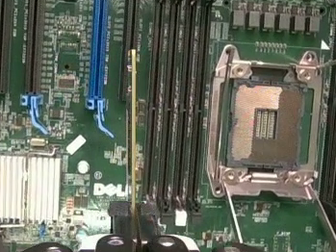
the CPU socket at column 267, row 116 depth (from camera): 26cm.
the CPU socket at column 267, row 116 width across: 8cm.
